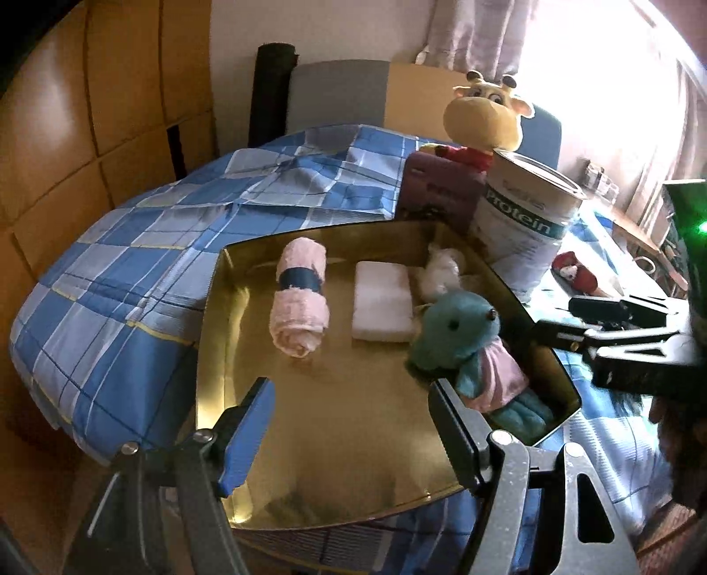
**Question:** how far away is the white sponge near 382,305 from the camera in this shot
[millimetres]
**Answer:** 256 mm.

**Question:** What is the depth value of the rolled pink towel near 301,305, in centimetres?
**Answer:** 22.7 cm.

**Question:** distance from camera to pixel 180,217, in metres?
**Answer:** 0.434 m.

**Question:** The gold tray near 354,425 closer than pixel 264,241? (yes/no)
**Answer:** Yes.

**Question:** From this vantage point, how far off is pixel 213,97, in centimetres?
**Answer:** 93.1 cm.

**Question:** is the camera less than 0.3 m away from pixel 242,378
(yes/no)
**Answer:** Yes.

